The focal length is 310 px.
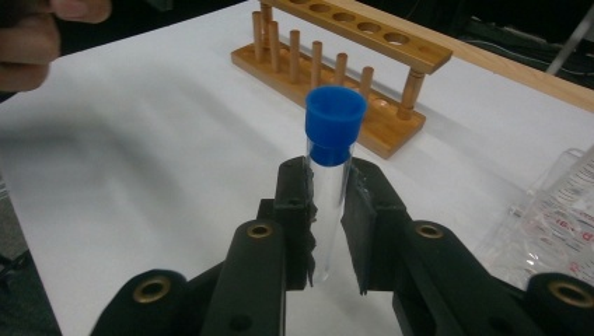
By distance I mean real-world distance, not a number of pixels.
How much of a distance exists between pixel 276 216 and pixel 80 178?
0.266m

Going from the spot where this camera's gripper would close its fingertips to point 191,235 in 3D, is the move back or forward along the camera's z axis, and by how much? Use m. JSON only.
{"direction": "forward", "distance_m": 0.119}

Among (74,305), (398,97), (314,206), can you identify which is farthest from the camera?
(398,97)

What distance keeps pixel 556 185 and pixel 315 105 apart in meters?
0.190

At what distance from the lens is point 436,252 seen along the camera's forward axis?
6.3 cm

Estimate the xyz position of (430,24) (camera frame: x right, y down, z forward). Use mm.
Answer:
(655, -700, 1465)

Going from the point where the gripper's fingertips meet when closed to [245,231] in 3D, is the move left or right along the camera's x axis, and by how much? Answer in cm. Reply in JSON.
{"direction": "left", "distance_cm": 2.1}

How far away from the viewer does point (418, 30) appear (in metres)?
0.516

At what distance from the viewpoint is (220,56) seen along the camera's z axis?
0.408 m

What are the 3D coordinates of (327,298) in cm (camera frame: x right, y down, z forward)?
(2.1, 8.6, 20.1)

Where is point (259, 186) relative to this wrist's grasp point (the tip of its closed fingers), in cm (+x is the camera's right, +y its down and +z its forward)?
(-4.0, 0.8, 15.1)

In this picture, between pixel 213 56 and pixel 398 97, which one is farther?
pixel 213 56

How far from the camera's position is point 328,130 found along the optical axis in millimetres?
66

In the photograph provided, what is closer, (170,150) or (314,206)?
(314,206)

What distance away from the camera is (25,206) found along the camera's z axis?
0.812 ft

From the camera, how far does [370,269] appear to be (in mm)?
81

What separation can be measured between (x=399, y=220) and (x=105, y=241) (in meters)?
0.231

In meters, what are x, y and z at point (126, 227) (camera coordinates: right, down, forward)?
(-0.131, 0.046, 0.235)

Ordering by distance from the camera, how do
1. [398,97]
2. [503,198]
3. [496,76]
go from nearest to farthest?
[503,198], [398,97], [496,76]

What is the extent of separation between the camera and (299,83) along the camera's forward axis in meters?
0.340

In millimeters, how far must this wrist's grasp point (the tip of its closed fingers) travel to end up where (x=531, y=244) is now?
124

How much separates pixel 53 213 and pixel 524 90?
0.506 meters

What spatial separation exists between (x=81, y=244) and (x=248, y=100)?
8.23 inches

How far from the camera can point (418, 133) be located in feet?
1.021

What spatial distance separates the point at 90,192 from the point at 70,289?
0.276 feet

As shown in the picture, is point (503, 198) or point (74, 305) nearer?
point (74, 305)

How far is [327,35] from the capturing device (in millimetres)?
448
